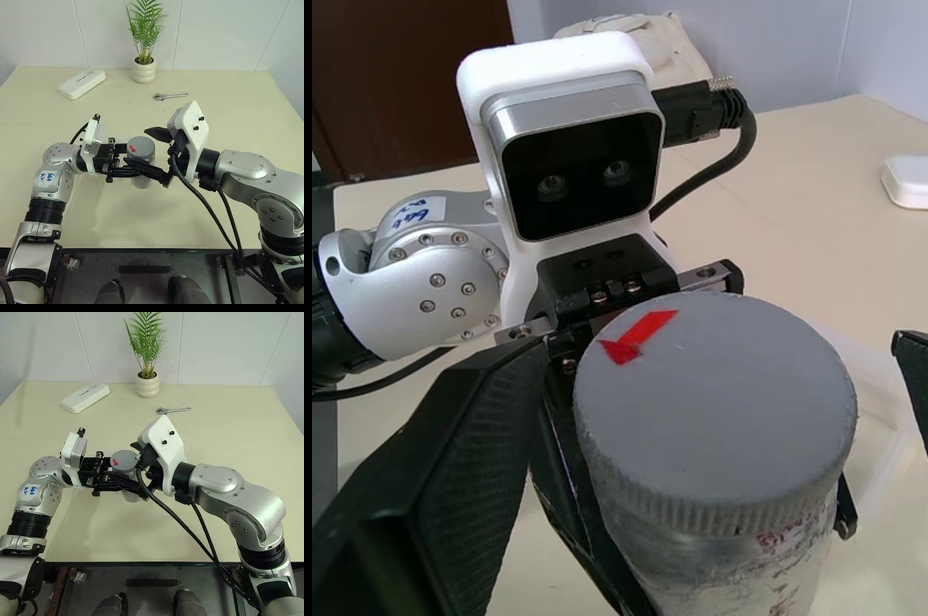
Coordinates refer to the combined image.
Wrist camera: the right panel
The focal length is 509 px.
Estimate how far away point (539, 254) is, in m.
0.155
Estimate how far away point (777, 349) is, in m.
0.092
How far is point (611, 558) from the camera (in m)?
0.101
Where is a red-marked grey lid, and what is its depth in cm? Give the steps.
Pixel: (711, 416)
Opposite edges: (575, 413), (856, 413)
Size in the image = 856 - 575 = 281 px
Physical size ~ 4.7 cm
Distance from the camera = focal length * physical size / size in the image = 509 * 4.7 / 281 = 8.5 cm
